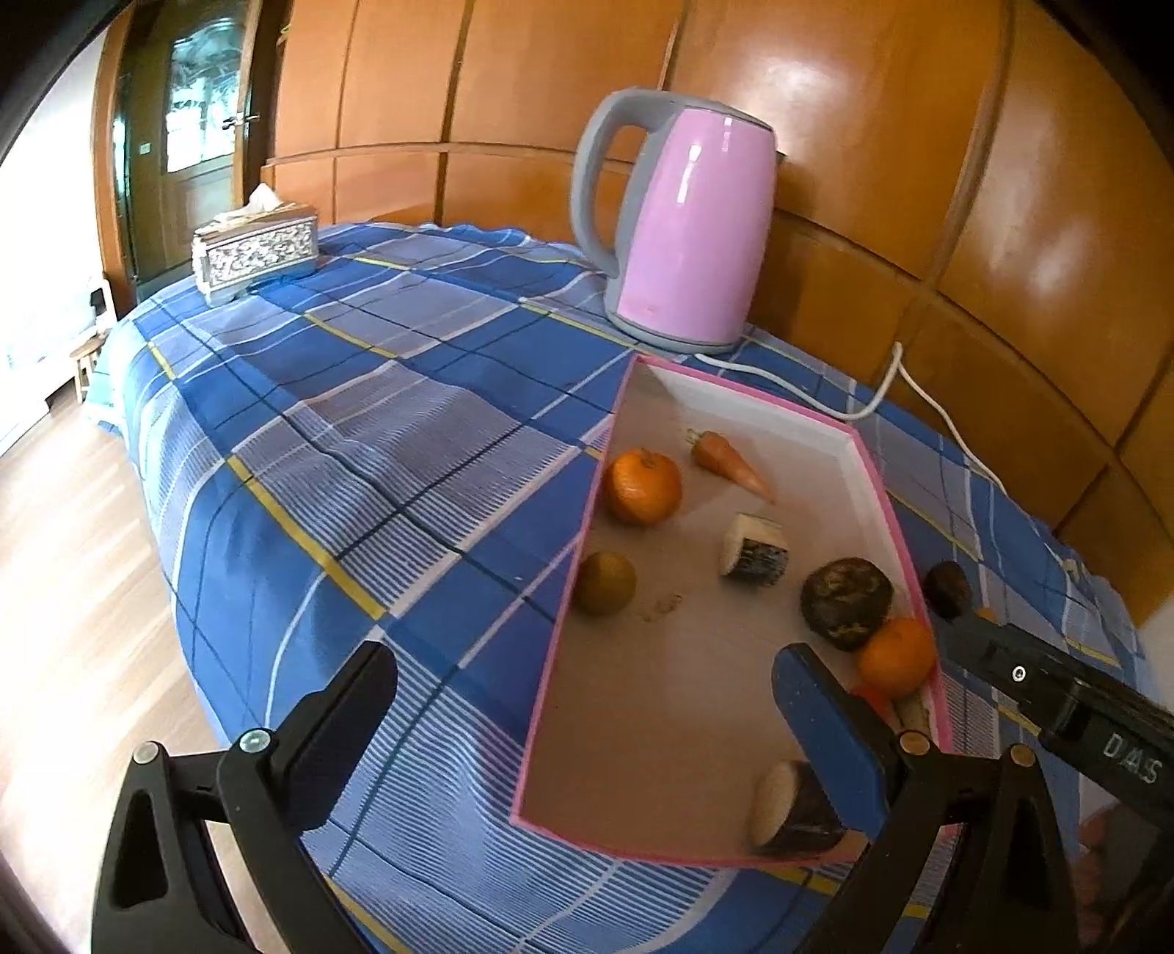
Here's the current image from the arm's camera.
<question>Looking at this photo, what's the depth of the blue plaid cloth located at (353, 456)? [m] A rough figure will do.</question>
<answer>Depth: 0.23 meters.</answer>
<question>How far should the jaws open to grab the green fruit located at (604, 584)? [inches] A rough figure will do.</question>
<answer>About 1 inch.</answer>
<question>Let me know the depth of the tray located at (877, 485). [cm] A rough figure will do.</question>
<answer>That's 26 centimeters.</answer>
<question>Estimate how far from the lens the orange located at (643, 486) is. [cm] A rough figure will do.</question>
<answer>I'd estimate 21 centimeters.</answer>
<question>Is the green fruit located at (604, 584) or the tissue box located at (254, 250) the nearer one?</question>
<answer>The green fruit, I think.</answer>
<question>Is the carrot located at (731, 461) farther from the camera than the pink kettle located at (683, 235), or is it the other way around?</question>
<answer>the pink kettle</answer>
